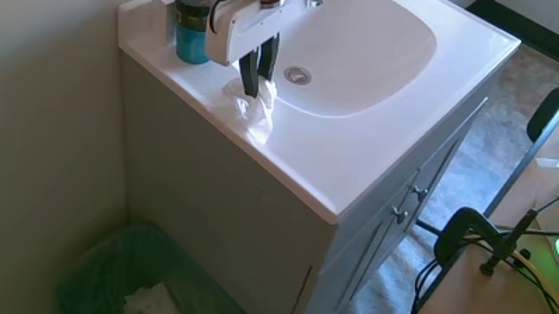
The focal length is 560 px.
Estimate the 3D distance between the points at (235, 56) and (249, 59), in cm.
5.4
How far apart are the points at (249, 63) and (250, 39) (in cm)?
5.2
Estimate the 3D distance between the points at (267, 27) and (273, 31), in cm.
1.9
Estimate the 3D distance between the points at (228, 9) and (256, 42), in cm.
8.0
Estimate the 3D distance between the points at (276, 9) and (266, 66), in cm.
10.0
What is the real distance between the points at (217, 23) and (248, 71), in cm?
12.7
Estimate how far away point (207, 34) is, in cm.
70.4
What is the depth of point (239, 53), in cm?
72.6
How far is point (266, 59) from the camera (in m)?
0.82
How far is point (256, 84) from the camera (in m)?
0.81
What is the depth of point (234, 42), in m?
0.71
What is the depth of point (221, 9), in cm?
68.1
